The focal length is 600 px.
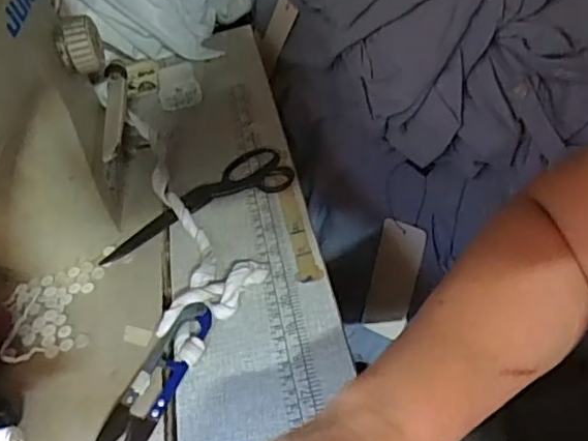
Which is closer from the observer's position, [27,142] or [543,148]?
[27,142]

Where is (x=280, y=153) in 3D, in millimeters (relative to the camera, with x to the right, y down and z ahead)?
(-12, -59, 537)

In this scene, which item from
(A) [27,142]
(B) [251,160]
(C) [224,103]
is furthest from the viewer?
(C) [224,103]

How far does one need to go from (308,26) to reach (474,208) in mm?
282

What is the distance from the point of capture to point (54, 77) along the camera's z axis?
43.5cm

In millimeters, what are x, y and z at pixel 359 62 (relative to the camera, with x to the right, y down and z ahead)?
(66, -161, 622)

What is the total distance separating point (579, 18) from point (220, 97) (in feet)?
1.101

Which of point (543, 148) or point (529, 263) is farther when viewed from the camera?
point (543, 148)

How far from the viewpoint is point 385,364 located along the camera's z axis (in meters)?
0.295

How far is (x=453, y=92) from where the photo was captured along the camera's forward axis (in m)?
0.565

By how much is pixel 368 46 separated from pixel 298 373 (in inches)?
14.57

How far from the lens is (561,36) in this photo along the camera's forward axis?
1.673 ft

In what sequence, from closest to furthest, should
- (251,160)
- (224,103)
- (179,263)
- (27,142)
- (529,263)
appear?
(529,263) → (27,142) → (179,263) → (251,160) → (224,103)

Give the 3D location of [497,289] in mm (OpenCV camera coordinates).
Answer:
(108, 36, 325)

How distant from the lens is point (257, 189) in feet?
1.655

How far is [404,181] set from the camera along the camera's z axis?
23.62 inches

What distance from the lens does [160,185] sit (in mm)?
498

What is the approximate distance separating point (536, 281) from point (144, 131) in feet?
1.206

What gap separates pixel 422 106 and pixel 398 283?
17.6 cm

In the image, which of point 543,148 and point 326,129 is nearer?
point 543,148

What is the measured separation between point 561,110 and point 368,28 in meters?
0.198

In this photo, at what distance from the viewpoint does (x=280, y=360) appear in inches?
14.97

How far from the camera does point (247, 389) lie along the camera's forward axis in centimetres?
36.8
